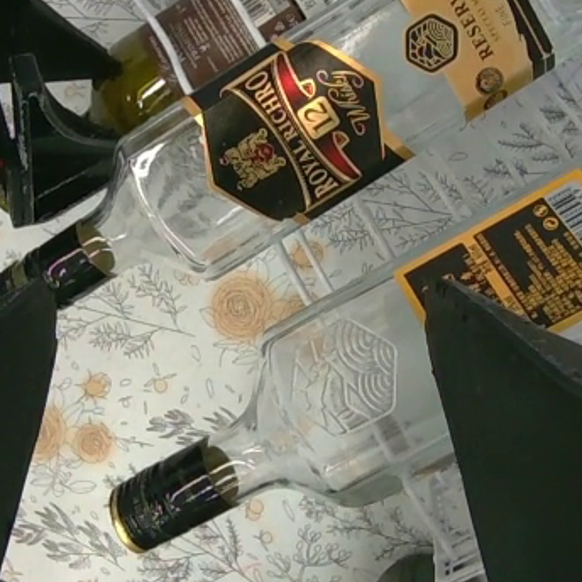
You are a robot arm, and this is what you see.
Does a rightward nudge carry the brown label at pixel (477, 34) away from the centre or toward the centre of the image? away from the centre
Say someone nudges the brown label at pixel (477, 34) straight toward the middle of the picture. Would it slide right or left? left
